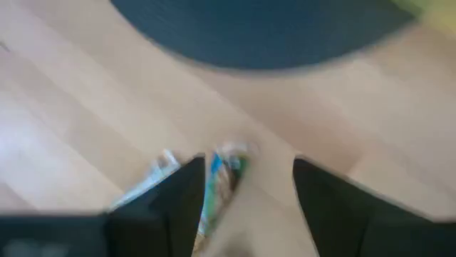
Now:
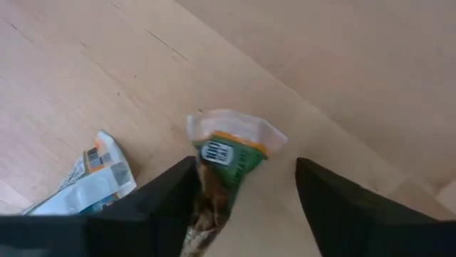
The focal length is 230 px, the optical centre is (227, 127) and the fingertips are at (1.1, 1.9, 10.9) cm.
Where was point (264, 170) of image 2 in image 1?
[260, 168]
